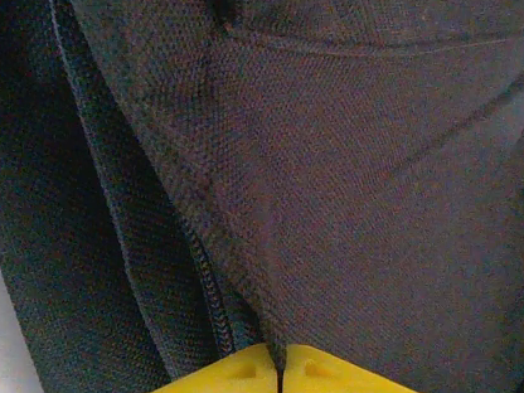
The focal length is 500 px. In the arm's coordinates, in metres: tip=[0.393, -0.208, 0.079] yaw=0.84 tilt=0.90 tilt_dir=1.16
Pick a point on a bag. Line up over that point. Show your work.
Bag: at (280, 115)
Where the gripper would land: (231, 348)
Offset right in the picture ≈ 0.038 m
Offset up in the picture ≈ 0.045 m
Picture right, in the arm's axes = (cos(yaw), sin(yaw)) = (cos(0.84), sin(0.84)) = (0.667, 0.745)
Picture up, in the arm's axes = (-sin(yaw), cos(yaw)) = (-0.745, 0.667)
Move = offset right × picture right + offset up × picture up = 0.038 × (0.667, 0.745) + 0.045 × (-0.745, 0.667) = (-0.008, 0.058) m
Goal = tip + move = (0.393, -0.208) + (-0.008, 0.058) = (0.385, -0.150) m
Length of the move = √((-0.008)² + 0.058²) = 0.059 m
Lined up already (within 0.02 m)? 0.059 ≥ 0.02, so no
